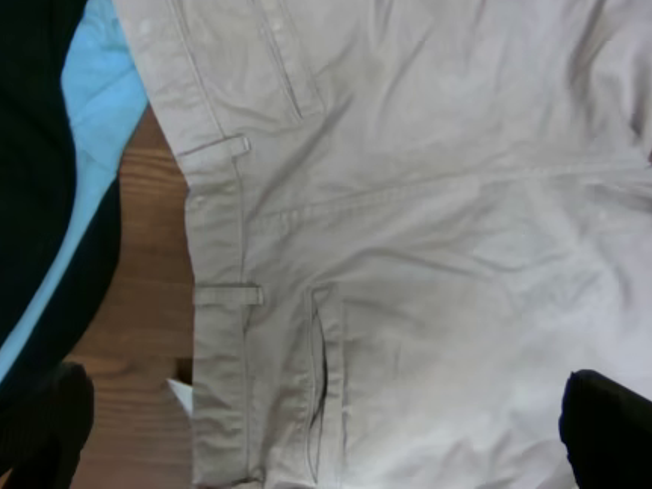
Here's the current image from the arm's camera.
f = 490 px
[request] Need to know: does aligning with the beige cloth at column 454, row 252 require a leftward move of the jaws?
[reply] No.
[request] Along the tool's pointing axis, how far past the tip is the beige cloth? Round it. Reply in plain English.
[reply] Close to 25 centimetres.
